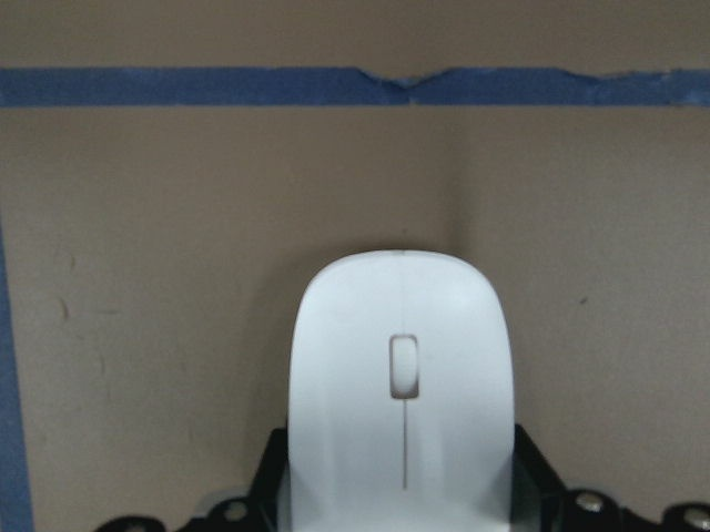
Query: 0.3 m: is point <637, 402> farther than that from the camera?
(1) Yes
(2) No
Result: 2
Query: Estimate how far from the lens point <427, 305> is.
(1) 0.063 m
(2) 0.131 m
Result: 2
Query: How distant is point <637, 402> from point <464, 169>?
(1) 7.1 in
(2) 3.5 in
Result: 2
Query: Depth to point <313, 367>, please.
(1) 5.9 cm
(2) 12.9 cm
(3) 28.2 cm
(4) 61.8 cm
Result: 2
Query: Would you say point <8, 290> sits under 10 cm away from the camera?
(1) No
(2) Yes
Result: 1
